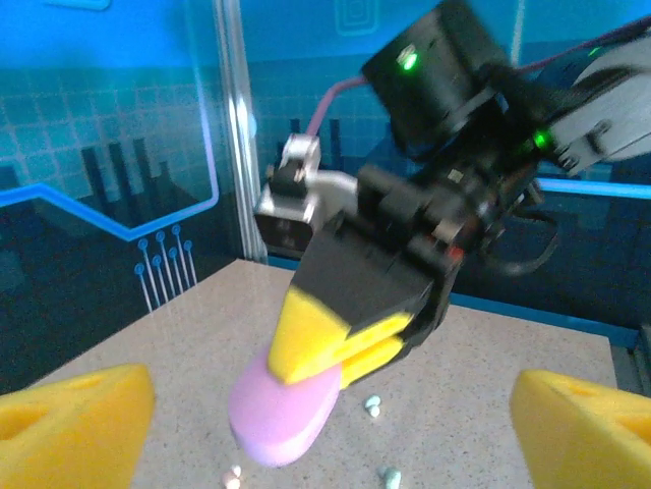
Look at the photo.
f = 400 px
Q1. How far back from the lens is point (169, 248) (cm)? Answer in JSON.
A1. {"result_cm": 72.4}

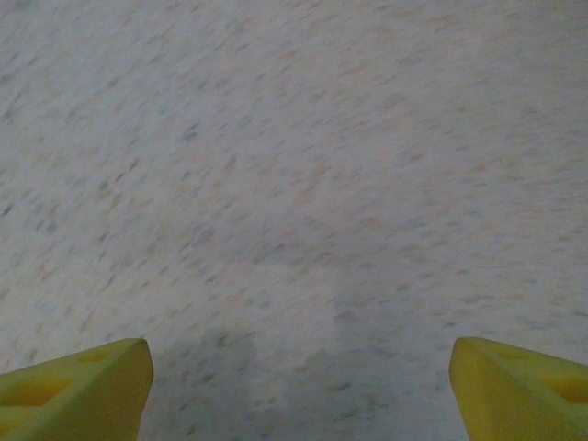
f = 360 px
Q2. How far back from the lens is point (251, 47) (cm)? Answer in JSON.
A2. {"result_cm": 18.7}

